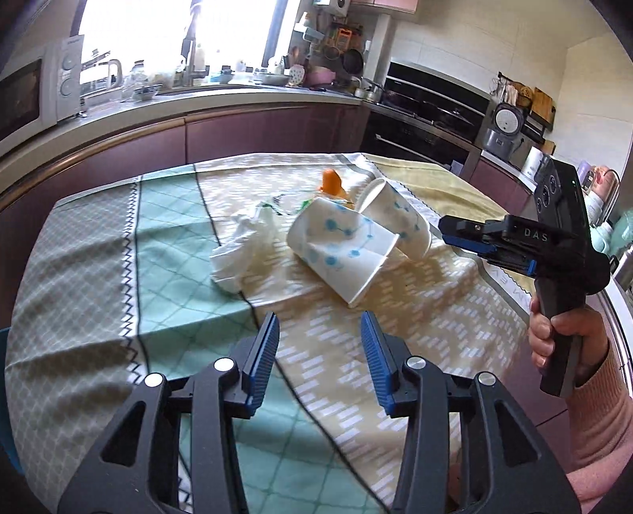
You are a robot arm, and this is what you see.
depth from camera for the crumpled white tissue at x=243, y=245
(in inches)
7.4 inches.

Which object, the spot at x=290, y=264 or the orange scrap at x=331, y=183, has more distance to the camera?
The orange scrap at x=331, y=183.

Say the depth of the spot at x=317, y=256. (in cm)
18.4 centimeters.

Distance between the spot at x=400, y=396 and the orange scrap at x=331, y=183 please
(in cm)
24.5 centimeters.

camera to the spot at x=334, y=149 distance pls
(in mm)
1521 millimeters.

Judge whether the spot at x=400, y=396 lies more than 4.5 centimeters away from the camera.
Yes.

